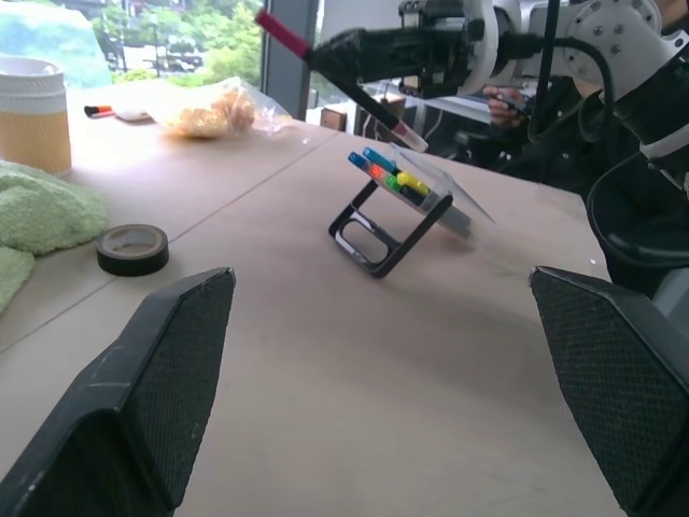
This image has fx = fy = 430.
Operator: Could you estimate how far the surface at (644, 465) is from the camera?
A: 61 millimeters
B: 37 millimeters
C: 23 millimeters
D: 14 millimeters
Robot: A
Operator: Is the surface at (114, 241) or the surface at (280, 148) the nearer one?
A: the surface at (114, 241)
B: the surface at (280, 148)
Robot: A
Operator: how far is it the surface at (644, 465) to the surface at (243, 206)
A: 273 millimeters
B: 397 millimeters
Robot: B
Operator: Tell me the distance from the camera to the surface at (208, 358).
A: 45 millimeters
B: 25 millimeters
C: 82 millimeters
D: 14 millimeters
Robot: C
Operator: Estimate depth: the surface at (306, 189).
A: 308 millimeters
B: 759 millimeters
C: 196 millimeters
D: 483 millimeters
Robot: D
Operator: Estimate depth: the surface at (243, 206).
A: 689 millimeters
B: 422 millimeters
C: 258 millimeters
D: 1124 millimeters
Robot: B
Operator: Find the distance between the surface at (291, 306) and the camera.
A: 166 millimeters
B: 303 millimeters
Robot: B
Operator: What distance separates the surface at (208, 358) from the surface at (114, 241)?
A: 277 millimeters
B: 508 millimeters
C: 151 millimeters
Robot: A
